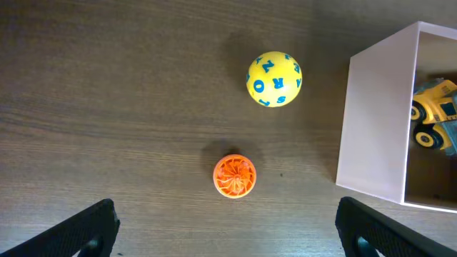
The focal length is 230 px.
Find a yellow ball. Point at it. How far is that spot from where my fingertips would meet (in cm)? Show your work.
Where the fingertips would meet: pixel (226, 211), depth ≈ 9.5 cm
Yellow ball: pixel (273, 77), depth ≈ 25.2 cm
Forward = object depth − fingertip depth = 25.2 − 9.5 = 15.7 cm
Right of the fingertips ≈ 4.9 cm
Down from the fingertips ≈ -9.0 cm
Distance = √(forward² + right² + down²) = √(15.7² + 4.9² + (-9.0)²) = 18.7 cm
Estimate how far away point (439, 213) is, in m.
0.344
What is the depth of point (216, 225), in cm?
29.5
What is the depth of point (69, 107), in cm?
27.8
